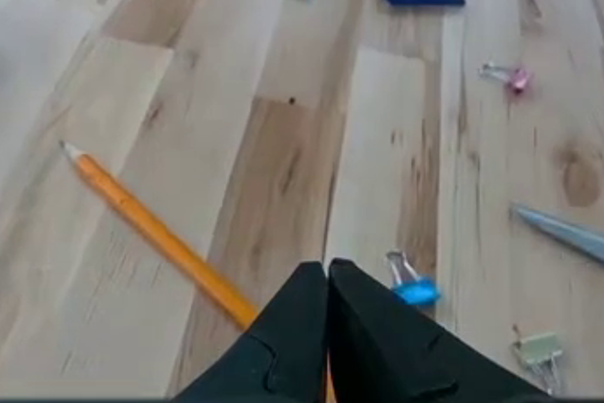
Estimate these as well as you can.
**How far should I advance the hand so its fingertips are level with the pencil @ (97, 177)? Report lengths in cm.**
About 11.2 cm

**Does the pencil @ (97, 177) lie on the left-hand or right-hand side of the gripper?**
Left

